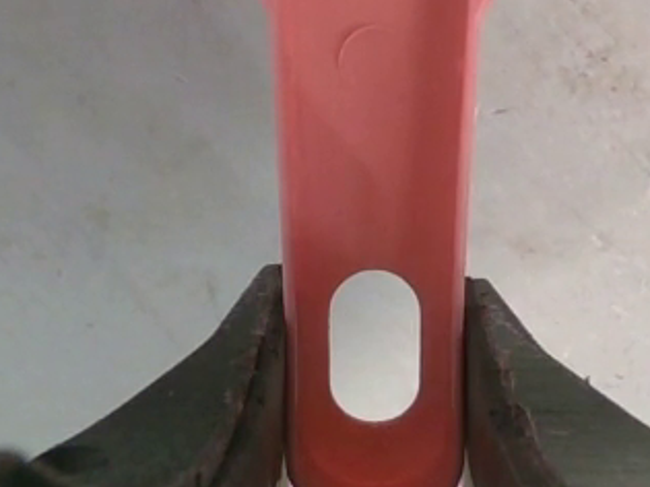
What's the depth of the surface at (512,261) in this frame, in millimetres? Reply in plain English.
The camera sees the surface at (512,261) at a depth of 189 mm.
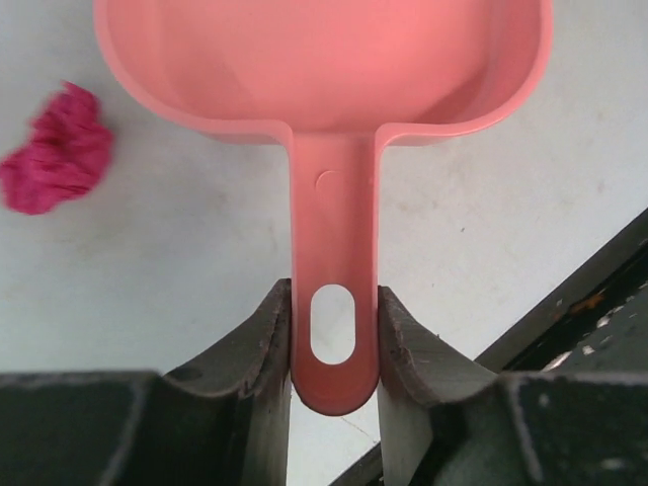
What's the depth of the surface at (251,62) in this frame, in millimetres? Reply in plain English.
The camera sees the surface at (251,62) at a depth of 153 mm.
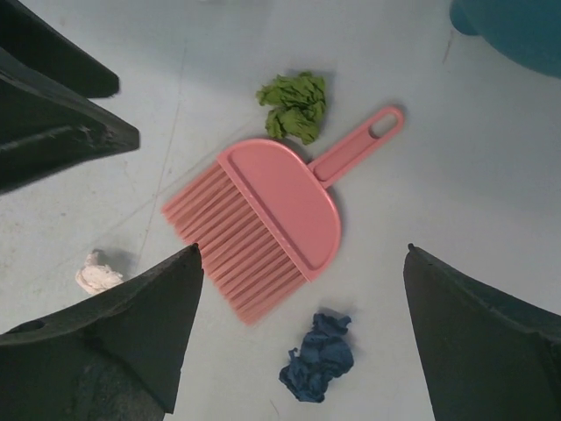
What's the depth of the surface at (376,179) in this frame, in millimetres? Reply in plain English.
The camera sees the surface at (376,179) at a depth of 285 mm.
